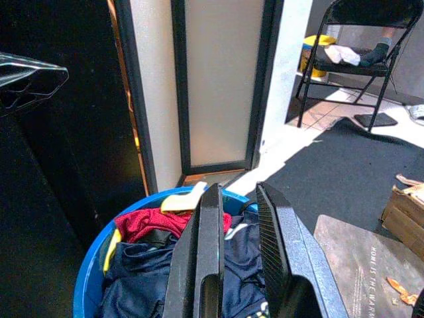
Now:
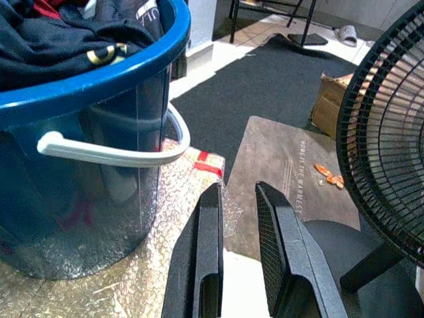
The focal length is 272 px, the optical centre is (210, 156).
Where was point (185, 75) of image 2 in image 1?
[257, 166]
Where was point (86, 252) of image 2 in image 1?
out of view
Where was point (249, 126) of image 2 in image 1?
[318, 226]
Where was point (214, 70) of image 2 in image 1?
[283, 160]
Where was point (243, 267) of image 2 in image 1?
out of view
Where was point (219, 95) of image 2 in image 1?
[289, 190]
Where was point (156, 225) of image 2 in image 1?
out of view
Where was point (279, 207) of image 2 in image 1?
on the gripper
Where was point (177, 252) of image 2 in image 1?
on the gripper
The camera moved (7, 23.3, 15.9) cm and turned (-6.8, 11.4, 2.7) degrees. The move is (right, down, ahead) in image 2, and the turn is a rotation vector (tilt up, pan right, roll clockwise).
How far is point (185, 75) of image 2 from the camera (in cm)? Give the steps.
Same point in image 1: (257, 166)
Lens distortion: small
With the camera's turn undone = (257, 166) rotated by (6.8, -11.4, -2.7) degrees = (202, 133)
Disparity in y = 133 − 75 = 58 px
Pixels from centre = 133 − 156 = -23 px
Depth = (focal length × move down − pixels from centre × move ahead) / disparity = (272 × 23.3 − (-23) × 15.9) / 58 = (6337.6 − (-365.7)) / 58 = 6703.3 / 58 = 115.6 cm
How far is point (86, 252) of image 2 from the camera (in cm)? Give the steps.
Same point in image 1: out of view, so can't triangulate
Depth ≈ 29.0 cm
